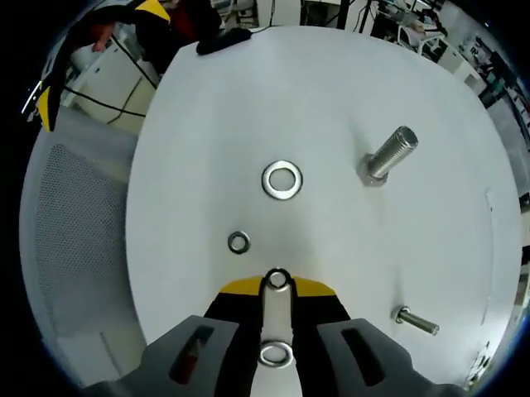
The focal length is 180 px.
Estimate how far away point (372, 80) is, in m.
0.19
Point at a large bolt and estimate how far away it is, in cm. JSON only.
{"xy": [374, 167], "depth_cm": 13.1}
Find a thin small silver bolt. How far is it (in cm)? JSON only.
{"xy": [400, 318], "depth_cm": 10.7}
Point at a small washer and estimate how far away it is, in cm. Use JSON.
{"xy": [280, 194], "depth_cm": 14.9}
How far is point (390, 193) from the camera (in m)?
0.14
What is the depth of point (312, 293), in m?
0.09
